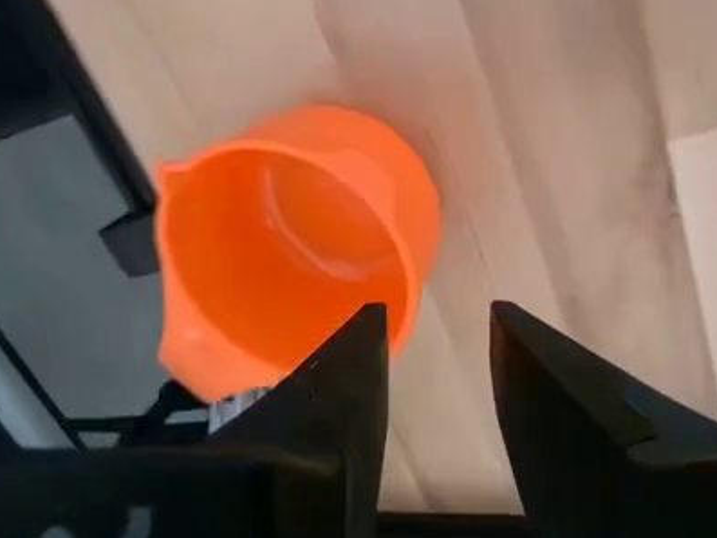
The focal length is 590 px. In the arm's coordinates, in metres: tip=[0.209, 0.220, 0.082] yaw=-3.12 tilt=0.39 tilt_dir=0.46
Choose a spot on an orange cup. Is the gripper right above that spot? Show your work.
Orange cup: at (298, 222)
Going straight down, the gripper lands at: (525, 144)
Offset right in the image ≈ -0.079 m
Offset up in the image ≈ -0.040 m
Image right, in the arm's axes = (cos(yaw), sin(yaw)) = (cos(-3.12), sin(-3.12)) = (-1.000, -0.022)
Image up, in the arm's axes = (-sin(yaw), cos(yaw)) = (0.022, -1.000)
Move = offset right · image right + offset up · image up = -0.079 · (-1.000, -0.022) + (-0.040) · (0.022, -1.000) = (0.078, 0.042) m
New position = tip + move = (0.209, 0.220) + (0.078, 0.042) = (0.287, 0.262) m
Length of the move = √(0.078² + 0.042²) = 0.089 m
Lined up (within 0.02 m)? 0.089 ≥ 0.02, so no
